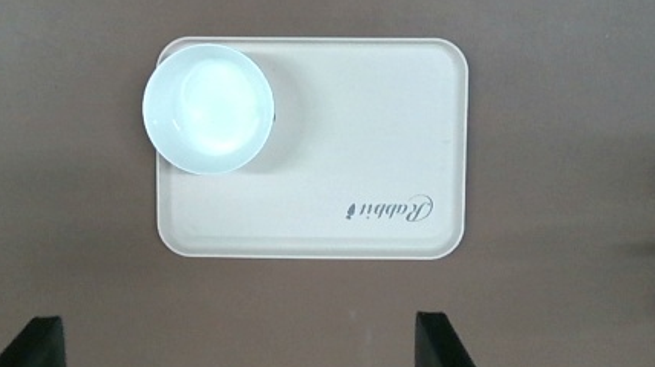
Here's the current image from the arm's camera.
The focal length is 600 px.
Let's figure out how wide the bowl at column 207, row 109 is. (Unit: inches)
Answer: 5in
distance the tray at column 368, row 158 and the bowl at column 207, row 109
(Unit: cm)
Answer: 17cm
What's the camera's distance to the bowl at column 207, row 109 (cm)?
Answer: 58cm
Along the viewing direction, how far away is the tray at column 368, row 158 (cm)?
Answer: 59cm
